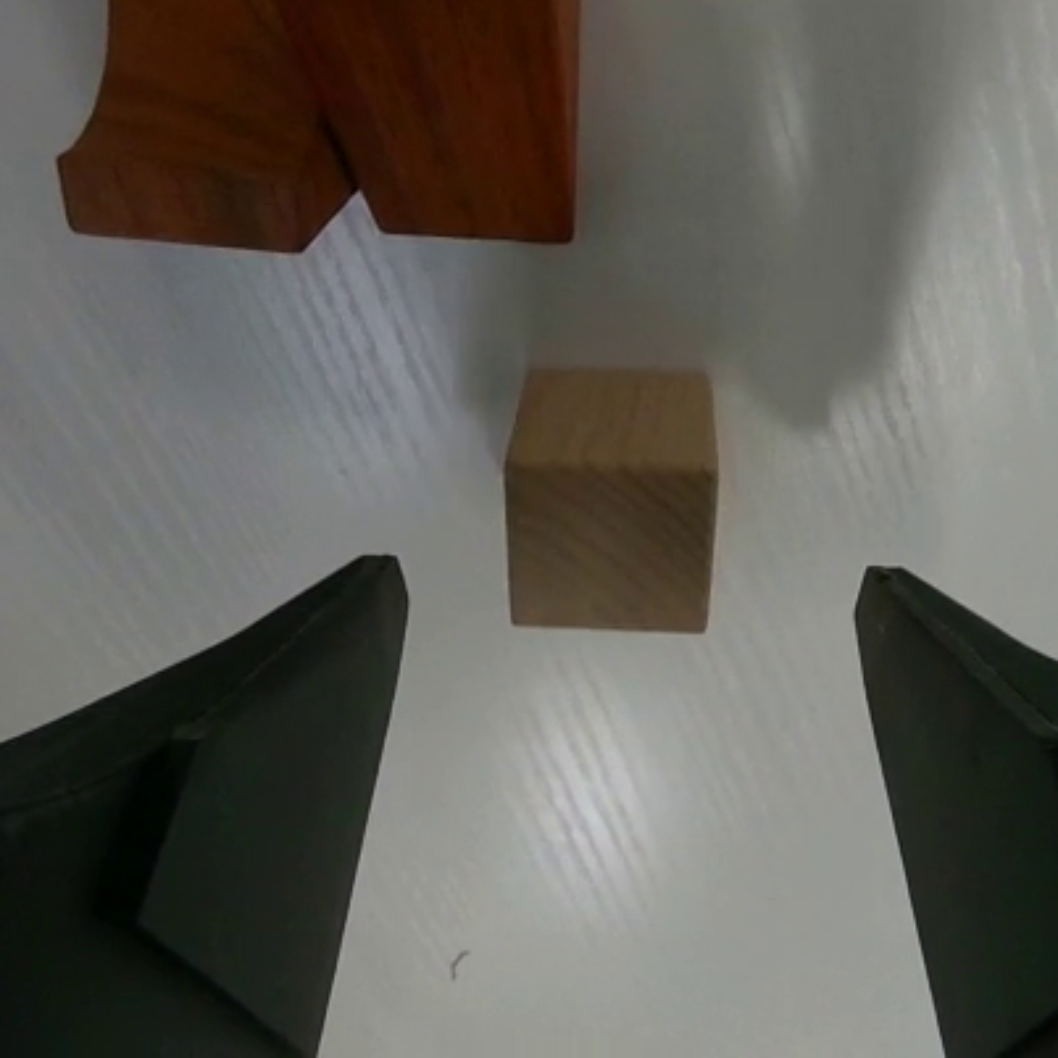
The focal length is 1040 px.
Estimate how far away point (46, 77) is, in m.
0.142
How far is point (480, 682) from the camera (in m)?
0.198
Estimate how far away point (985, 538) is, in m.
0.179
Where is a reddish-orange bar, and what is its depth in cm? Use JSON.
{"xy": [451, 85], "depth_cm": 11.7}
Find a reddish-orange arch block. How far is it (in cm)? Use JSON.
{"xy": [188, 46], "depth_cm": 12.6}
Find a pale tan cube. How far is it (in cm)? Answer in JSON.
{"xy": [614, 498], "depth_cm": 14.3}
